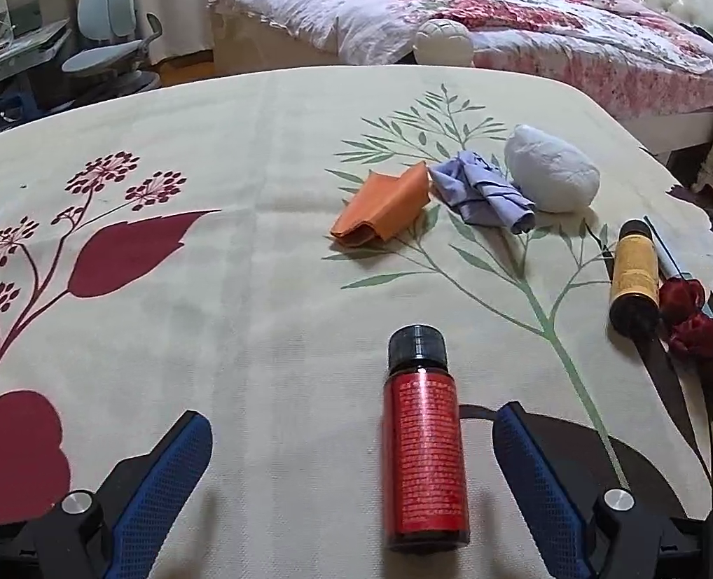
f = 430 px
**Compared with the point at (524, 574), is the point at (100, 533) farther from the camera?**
No.

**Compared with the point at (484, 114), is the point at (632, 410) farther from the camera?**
No.

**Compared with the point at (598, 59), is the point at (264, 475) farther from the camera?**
No.

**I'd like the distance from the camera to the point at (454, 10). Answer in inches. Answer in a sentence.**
The distance between the lens and the point at (454, 10) is 25.2 inches.

